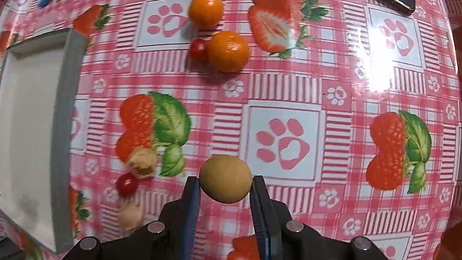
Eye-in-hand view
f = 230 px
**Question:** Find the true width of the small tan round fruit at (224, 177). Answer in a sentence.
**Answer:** The true width of the small tan round fruit at (224, 177) is 2.7 centimetres.

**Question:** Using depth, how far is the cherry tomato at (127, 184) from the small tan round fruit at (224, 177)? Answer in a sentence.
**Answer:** distance from the cherry tomato at (127, 184) to the small tan round fruit at (224, 177) is roughly 14.2 centimetres

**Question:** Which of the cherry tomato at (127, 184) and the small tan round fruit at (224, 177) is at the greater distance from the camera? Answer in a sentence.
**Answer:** Between the cherry tomato at (127, 184) and the small tan round fruit at (224, 177), the greater distance from the camera belongs to the cherry tomato.

